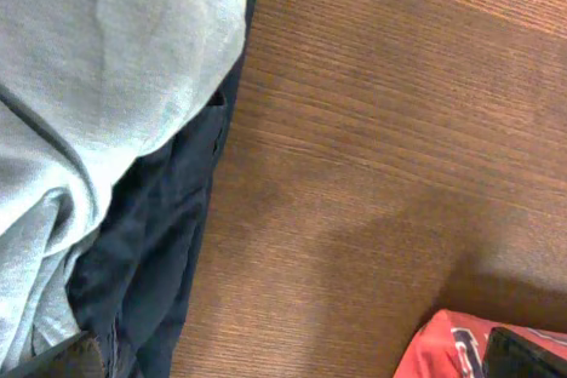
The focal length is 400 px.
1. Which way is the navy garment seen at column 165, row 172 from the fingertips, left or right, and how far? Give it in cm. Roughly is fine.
Left by 5 cm.
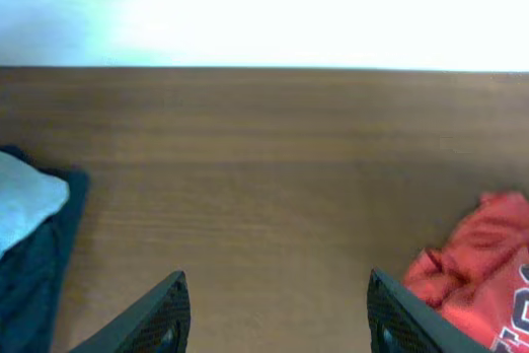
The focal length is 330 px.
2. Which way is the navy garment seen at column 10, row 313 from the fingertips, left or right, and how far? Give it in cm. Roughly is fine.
Left by 25 cm.
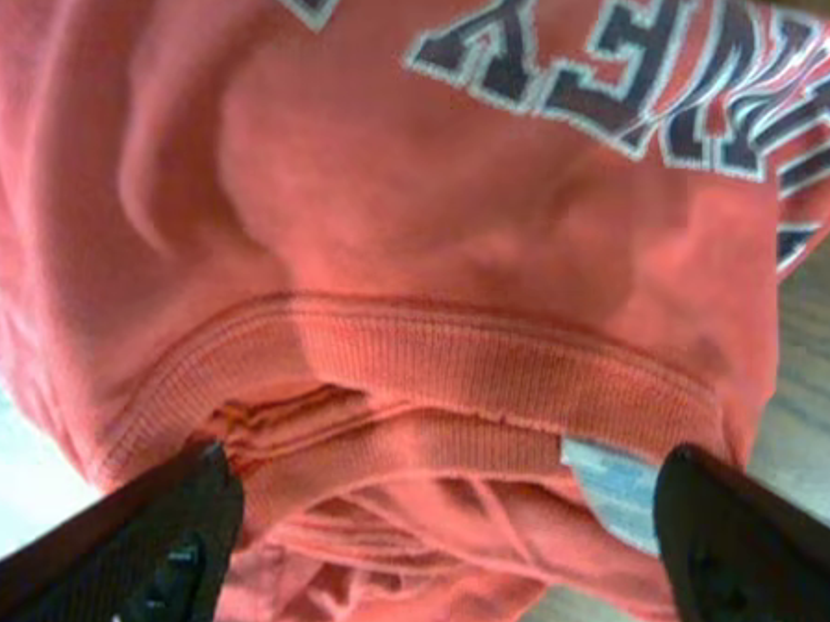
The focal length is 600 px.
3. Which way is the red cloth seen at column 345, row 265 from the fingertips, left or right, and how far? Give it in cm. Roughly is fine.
Left by 2 cm.
